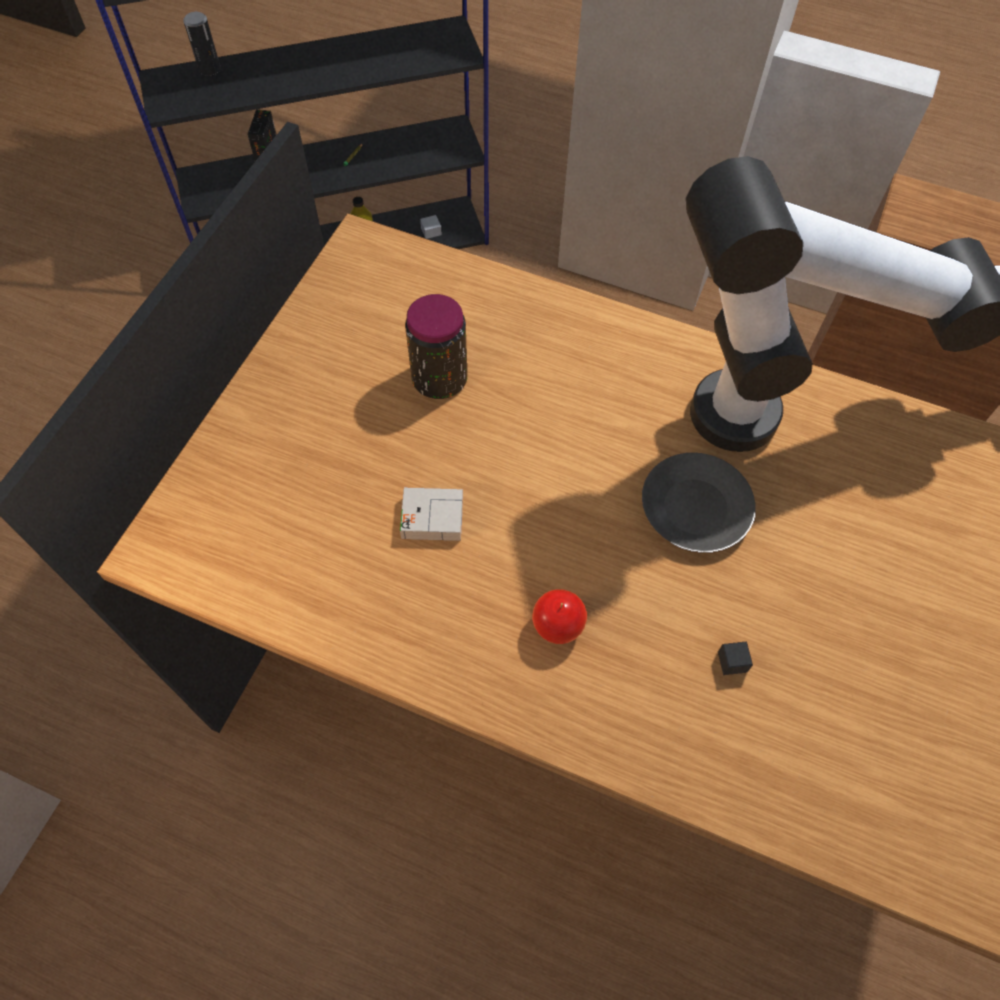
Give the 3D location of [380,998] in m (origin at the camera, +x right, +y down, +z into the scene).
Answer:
(-0.234, 0.977, 1.811)

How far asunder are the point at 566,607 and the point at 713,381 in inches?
17.43

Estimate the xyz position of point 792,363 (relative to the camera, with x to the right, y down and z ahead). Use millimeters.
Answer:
(378, -176, 1193)

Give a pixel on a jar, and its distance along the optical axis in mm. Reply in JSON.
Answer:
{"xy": [437, 346], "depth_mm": 1284}

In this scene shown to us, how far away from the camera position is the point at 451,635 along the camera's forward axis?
1.22 m

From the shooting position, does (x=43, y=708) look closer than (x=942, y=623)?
No

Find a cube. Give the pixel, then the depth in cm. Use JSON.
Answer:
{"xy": [735, 658], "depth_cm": 117.1}

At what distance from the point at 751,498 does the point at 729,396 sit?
0.15m

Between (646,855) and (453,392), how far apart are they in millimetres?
1131

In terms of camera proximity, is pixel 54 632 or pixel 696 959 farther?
pixel 54 632

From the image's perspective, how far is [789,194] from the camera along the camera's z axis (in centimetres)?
237.7

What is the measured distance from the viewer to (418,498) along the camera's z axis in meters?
1.28

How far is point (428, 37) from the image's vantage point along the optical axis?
2.29 metres

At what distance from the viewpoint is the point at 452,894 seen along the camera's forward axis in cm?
190.3

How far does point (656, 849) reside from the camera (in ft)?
6.40

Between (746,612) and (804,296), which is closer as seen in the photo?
(746,612)

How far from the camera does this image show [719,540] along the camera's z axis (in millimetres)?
1272

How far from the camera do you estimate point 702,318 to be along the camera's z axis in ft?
8.69

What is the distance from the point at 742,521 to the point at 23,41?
10.568 feet
